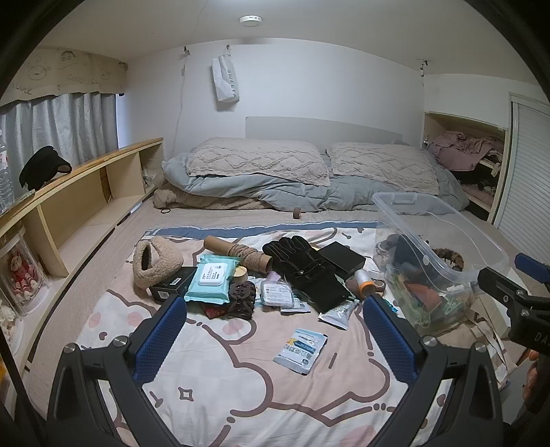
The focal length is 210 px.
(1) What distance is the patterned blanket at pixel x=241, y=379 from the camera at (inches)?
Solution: 11.8
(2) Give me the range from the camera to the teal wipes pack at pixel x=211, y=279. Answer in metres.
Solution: 0.459
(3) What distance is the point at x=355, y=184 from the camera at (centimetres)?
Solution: 89.9
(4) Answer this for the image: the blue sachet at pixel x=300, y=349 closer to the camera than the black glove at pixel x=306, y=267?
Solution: yes
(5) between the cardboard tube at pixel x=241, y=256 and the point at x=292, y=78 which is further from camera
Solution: point at x=292, y=78
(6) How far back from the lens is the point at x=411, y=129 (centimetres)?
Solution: 109.4
